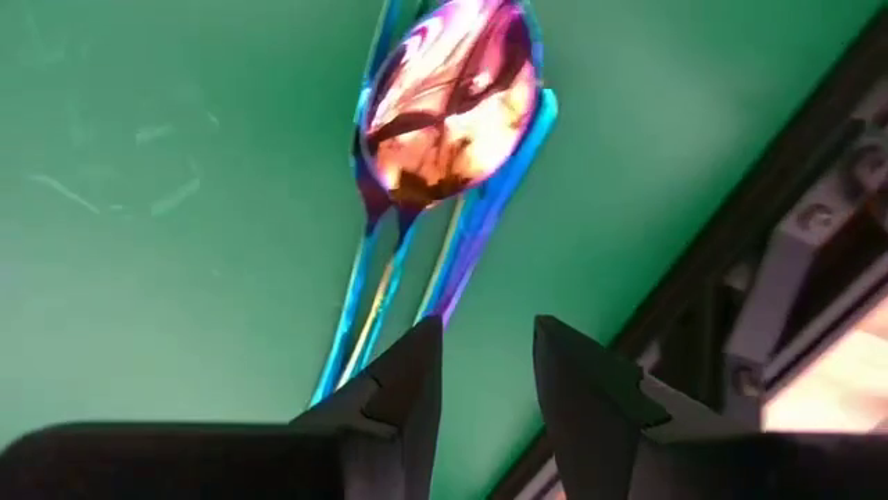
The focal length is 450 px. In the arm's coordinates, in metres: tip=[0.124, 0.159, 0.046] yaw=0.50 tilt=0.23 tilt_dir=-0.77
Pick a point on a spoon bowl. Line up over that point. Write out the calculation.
Spoon bowl: at (444, 103)
Where the gripper would land: (466, 220)
Gap right in the picture ≈ -0.008 m
Gap up in the picture ≈ 0.043 m
Picture right, in the arm's axes = (cos(yaw), sin(yaw)) = (cos(0.50), sin(0.50)) = (0.878, 0.479)
Picture up, in the arm's axes = (-sin(yaw), cos(yaw)) = (-0.479, 0.878)
Move = gap right · picture right + gap up · picture up = -0.008 · (0.878, 0.479) + 0.043 · (-0.479, 0.878) = (-0.028, 0.034) m
Goal = tip + move = (0.124, 0.159) + (-0.028, 0.034) = (0.096, 0.193) m
Distance to move = √((-0.028)² + 0.034²) = 0.044 m
Lined up already (within 0.02 m)? 0.044 ≥ 0.02, so no
